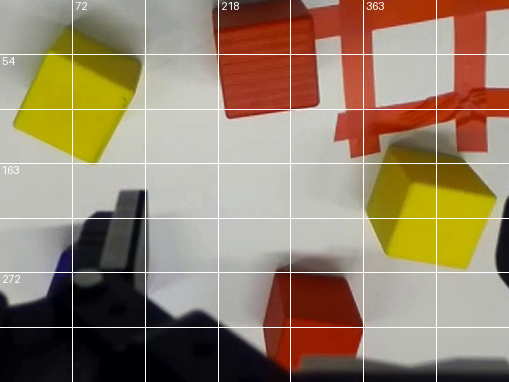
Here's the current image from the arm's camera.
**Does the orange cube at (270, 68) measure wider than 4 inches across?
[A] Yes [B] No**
[B]

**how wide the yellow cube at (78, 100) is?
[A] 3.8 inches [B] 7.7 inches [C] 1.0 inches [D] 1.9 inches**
[D]

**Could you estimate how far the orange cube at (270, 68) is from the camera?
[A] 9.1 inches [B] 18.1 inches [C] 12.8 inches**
[C]

